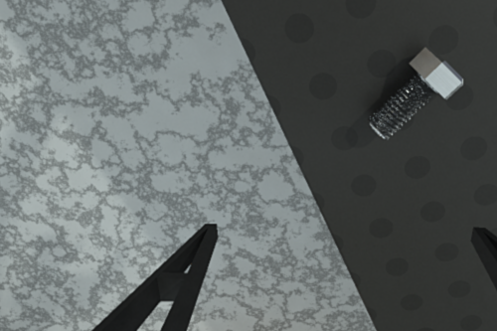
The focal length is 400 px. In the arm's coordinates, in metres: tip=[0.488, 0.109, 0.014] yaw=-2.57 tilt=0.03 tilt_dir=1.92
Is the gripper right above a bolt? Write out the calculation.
Bolt: pixel (412, 96)
Spot straight below the gripper: (332, 112)
Offset right in the picture: about 0.040 m
Offset up in the picture: about 0.016 m
Picture right, in the arm's axes = (cos(yaw), sin(yaw)) = (cos(-2.57), sin(-2.57)) = (-0.841, -0.541)
Picture up, in the arm's axes = (-sin(yaw), cos(yaw)) = (0.541, -0.841)
Move = offset right * picture right + offset up * picture up = 0.040 * (-0.841, -0.541) + 0.016 * (0.541, -0.841) = (-0.025, -0.035) m
Target = tip + move = (0.488, 0.109) + (-0.025, -0.035) = (0.463, 0.074) m
Length of the move = sqrt((-0.025)^2 + (-0.035)^2) = 0.043 m
Lined up (within 0.02 m)? 0.043 >= 0.02, so no
